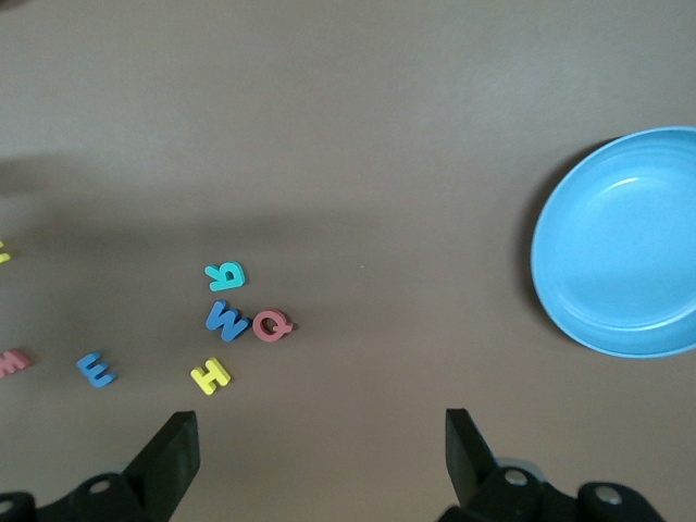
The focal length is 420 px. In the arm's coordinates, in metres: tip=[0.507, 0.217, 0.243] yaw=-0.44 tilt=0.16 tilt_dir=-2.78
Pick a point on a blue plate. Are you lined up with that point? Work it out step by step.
Blue plate: at (614, 234)
Going straight down, the gripper lands at: (365, 267)
Error right in the image ≈ 0.221 m
Error up in the image ≈ 0.033 m
Image right, in the arm's axes = (cos(yaw), sin(yaw)) = (cos(-0.44), sin(-0.44)) = (0.905, -0.426)
Image up, in the arm's axes = (-sin(yaw), cos(yaw)) = (0.426, 0.905)
Move = error right · image right + error up · image up = 0.221 · (0.905, -0.426) + 0.033 · (0.426, 0.905) = (0.214, -0.064) m
New position = tip + move = (0.507, 0.217) + (0.214, -0.064) = (0.721, 0.153) m
Distance to move = √(0.214² + (-0.064)²) = 0.223 m
Lined up (within 0.02 m)? 0.223 ≥ 0.02, so no
